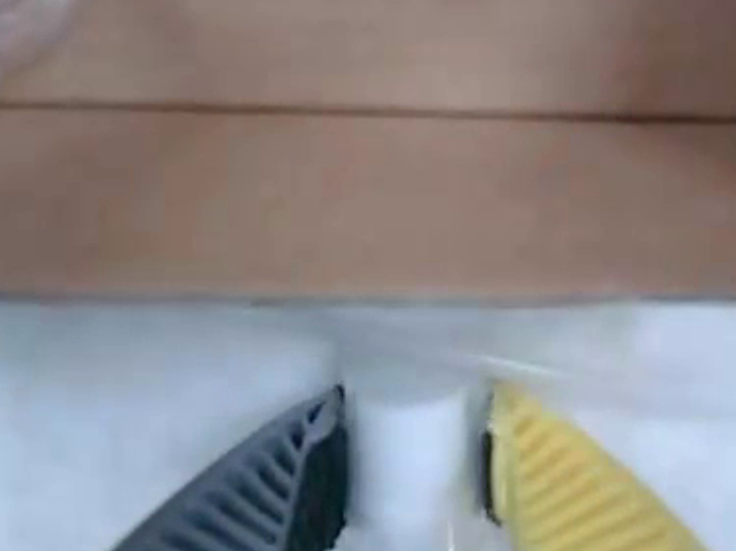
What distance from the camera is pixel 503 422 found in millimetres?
111

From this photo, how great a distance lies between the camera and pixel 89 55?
11.8 cm

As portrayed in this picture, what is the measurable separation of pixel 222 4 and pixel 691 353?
7.9cm

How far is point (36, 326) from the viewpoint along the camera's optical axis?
0.131m

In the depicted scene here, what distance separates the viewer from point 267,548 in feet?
0.302

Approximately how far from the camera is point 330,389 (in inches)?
4.91

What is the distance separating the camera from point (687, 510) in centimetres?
13.5

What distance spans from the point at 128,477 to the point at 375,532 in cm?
4.2

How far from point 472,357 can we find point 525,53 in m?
0.042

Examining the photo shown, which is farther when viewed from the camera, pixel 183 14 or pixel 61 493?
pixel 61 493

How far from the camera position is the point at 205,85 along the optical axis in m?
0.118

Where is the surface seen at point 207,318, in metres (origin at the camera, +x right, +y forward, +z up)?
(-0.022, 0.128, -0.006)

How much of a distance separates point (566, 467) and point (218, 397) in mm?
54

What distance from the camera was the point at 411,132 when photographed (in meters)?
0.114

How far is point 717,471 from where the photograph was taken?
0.431ft

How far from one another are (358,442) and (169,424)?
0.034 meters

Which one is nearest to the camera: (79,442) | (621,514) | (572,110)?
(621,514)

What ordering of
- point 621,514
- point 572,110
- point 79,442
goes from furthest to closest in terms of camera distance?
point 79,442
point 572,110
point 621,514

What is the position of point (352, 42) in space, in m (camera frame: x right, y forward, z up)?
(-0.002, 0.114, 0.030)

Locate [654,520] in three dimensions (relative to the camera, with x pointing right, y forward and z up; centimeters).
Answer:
(3.0, 9.3, -2.6)

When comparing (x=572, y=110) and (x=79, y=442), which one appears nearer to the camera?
(x=572, y=110)

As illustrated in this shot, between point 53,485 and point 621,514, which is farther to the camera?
point 53,485

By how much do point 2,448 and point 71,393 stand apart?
1.5 cm
